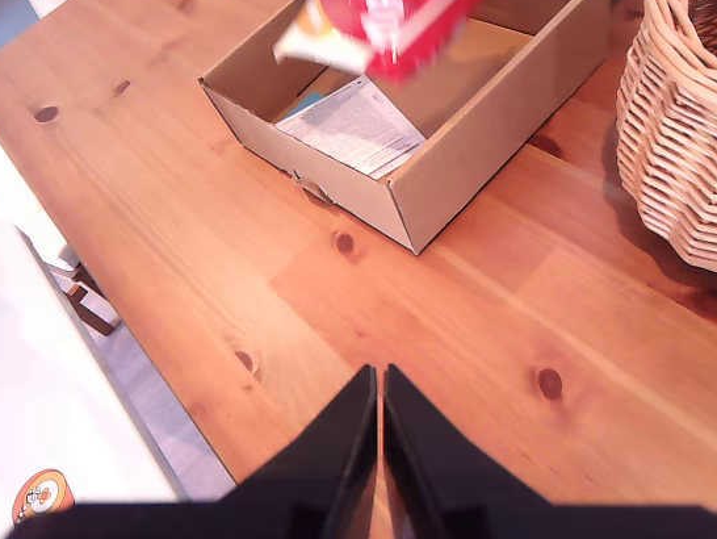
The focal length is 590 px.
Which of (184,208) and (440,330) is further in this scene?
(184,208)

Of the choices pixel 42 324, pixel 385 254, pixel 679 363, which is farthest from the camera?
pixel 42 324

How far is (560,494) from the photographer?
27.3 centimetres

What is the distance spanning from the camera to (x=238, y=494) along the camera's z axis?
0.079 meters

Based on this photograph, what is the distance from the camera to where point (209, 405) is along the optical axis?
1.176 ft

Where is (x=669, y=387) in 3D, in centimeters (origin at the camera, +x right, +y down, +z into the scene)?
(14.8, 5.6, 28.3)

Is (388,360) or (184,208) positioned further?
(184,208)

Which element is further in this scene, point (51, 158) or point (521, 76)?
point (51, 158)

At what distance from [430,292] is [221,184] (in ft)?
0.671

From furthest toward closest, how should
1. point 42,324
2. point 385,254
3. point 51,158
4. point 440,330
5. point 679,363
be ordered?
1. point 51,158
2. point 42,324
3. point 385,254
4. point 440,330
5. point 679,363

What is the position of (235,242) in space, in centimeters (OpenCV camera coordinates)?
(-8.8, -1.9, 42.7)

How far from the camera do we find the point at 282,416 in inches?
13.37

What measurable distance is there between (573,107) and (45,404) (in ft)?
1.319

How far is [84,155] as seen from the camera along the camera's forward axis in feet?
1.797

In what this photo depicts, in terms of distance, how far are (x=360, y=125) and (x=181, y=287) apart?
0.578ft

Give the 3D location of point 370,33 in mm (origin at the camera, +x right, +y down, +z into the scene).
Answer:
(7, -127, 320)

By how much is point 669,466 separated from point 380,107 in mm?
307

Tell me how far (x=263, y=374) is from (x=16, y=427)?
175 millimetres

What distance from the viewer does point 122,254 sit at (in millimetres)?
458

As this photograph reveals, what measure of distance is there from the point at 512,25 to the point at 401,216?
221 millimetres

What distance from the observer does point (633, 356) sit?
29.5 centimetres

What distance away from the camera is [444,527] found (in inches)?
2.81

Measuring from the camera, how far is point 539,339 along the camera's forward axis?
316 mm
